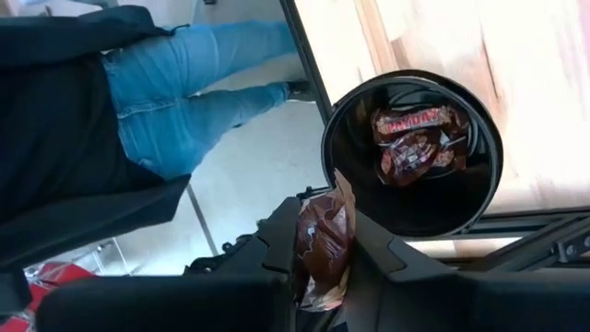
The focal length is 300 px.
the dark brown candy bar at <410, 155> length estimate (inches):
2.7
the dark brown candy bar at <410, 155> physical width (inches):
1.8
